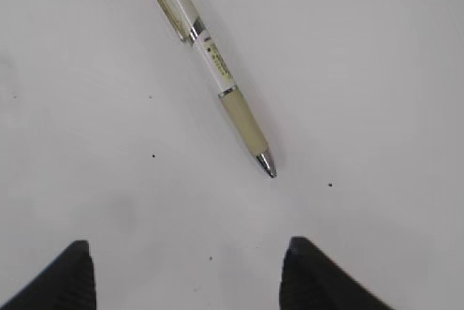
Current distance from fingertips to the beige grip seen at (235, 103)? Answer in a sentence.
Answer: Measured at the fingertips, my distance to the beige grip seen at (235, 103) is 13.7 cm.
